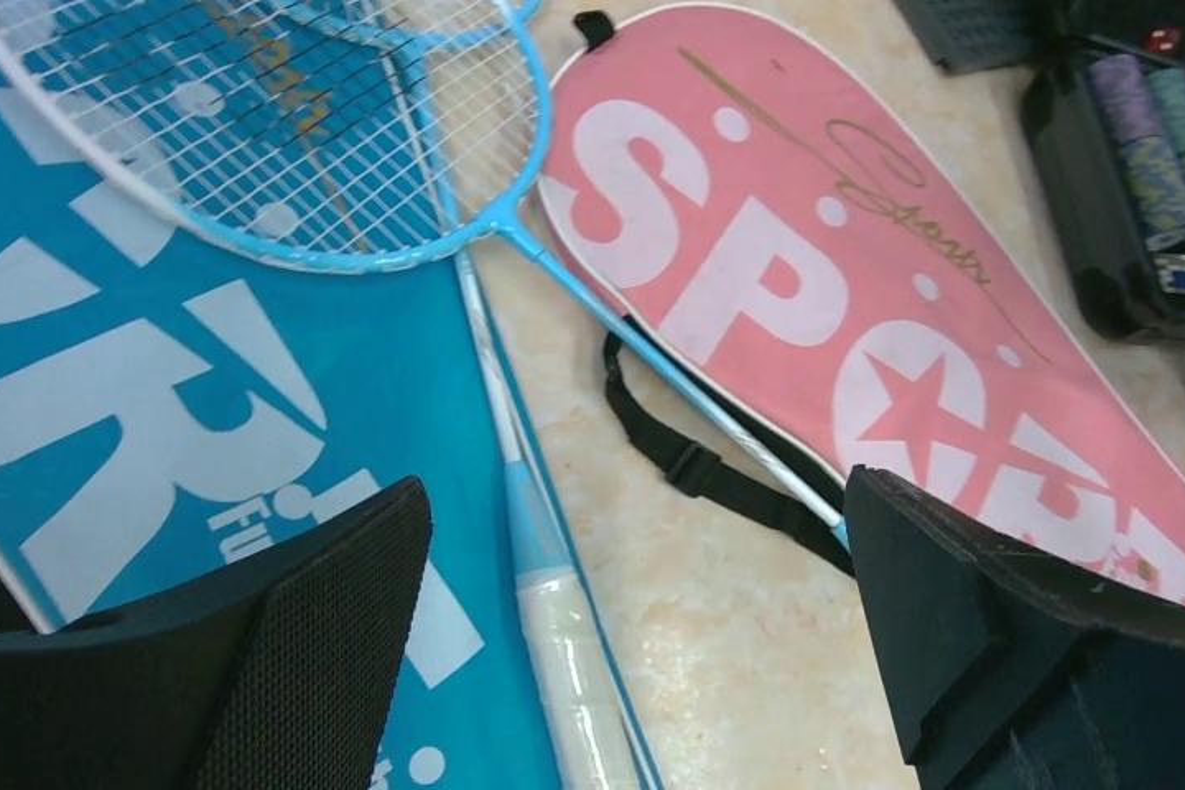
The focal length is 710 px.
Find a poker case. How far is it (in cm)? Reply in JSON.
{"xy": [1131, 313], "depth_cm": 44.7}
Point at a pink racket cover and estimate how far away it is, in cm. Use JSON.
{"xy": [764, 221], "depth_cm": 36.9}
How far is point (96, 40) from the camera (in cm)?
28.0
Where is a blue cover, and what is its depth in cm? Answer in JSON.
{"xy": [191, 394], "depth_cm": 26.2}
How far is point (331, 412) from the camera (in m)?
0.278
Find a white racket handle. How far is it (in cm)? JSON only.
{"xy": [575, 678], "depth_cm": 26.0}
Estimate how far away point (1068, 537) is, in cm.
37.5
